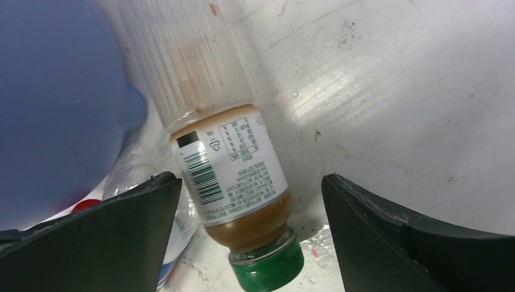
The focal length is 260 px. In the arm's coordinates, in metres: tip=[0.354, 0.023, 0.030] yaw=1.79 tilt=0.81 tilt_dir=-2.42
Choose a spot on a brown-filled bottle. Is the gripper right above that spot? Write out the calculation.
Brown-filled bottle: pixel (234, 176)
Going straight down, the gripper lands at: (250, 178)
Gap right in the picture ≈ 0.005 m, ignoring height (the point only appears left of the landing spot because of the viewpoint)
Gap up in the picture ≈ 0.008 m
Picture right, in the arm's axes = (cos(yaw), sin(yaw)) = (cos(1.79), sin(1.79)) = (-0.217, 0.976)
Picture up, in the arm's axes = (-sin(yaw), cos(yaw)) = (-0.976, -0.217)
Move = gap right * picture right + gap up * picture up = 0.005 * (-0.217, 0.976) + 0.008 * (-0.976, -0.217) = (-0.009, 0.003) m
New position = tip + move = (0.354, 0.023) + (-0.009, 0.003) = (0.345, 0.026) m
Length of the move = sqrt((-0.009)^2 + 0.003^2) = 0.009 m
Lined up (within 0.02 m)? 0.009 < 0.02, so yes
